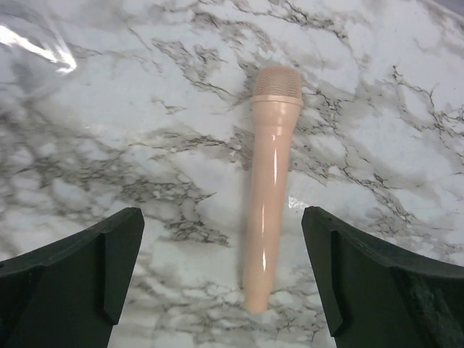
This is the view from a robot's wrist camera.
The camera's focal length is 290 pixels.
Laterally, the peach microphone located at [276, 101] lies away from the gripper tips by 4.5 cm right.
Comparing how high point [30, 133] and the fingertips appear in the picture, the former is higher.
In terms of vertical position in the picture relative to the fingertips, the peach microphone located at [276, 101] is further up.
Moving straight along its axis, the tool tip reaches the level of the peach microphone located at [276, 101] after 13.4 cm.
